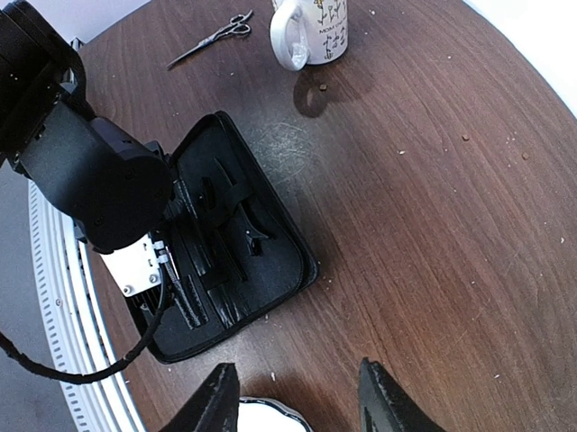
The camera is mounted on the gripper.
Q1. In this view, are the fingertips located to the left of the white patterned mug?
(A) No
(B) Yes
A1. B

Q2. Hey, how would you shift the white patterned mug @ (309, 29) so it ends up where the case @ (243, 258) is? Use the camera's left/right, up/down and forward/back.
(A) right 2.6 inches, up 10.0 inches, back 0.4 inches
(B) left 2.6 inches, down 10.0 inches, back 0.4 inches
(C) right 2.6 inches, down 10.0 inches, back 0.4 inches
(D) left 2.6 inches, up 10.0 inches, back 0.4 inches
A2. B

